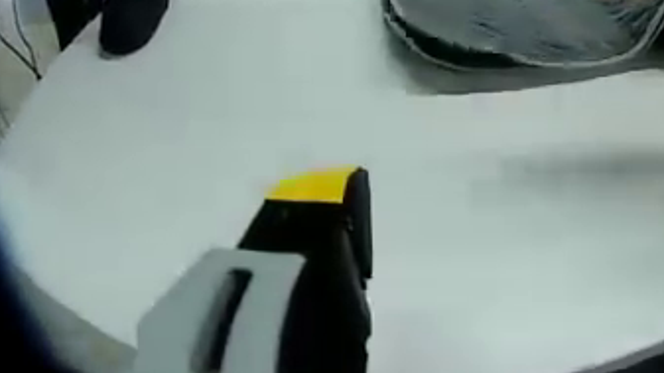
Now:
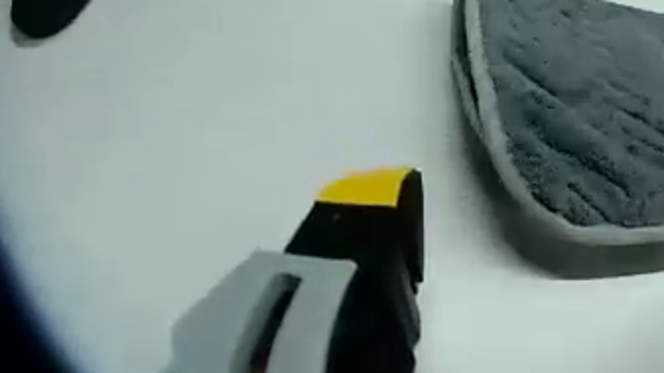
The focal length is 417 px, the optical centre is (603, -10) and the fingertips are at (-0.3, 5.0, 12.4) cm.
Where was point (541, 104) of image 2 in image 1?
[431, 31]
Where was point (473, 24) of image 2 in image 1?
out of view
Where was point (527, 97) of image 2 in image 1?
[423, 29]
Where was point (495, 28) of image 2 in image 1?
out of view
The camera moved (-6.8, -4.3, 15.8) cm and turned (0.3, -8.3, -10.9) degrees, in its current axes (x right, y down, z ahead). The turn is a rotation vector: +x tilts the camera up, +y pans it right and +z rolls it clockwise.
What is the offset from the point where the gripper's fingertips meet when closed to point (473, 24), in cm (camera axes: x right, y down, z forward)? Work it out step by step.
In image 1: out of view, so can't triangulate
Depth by eye ≈ 17.7 cm
Right of the camera ≈ -5.7 cm
Down from the camera ≈ 1.5 cm
Offset = (right, down, depth) − fingertips = (-5.7, 1.5, 17.7) − (-0.3, 5.0, 12.4) = (-5.4, -3.5, 5.3) cm
Between the fingers? no
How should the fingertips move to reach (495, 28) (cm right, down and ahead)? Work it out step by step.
In image 1: out of view, so can't triangulate
Depth by eye ≈ 18.3 cm
Right of the camera ≈ -4.9 cm
Down from the camera ≈ 1.7 cm
Offset = (right, down, depth) − fingertips = (-4.9, 1.7, 18.3) − (-0.3, 5.0, 12.4) = (-4.6, -3.3, 5.9) cm
Between the fingers? no
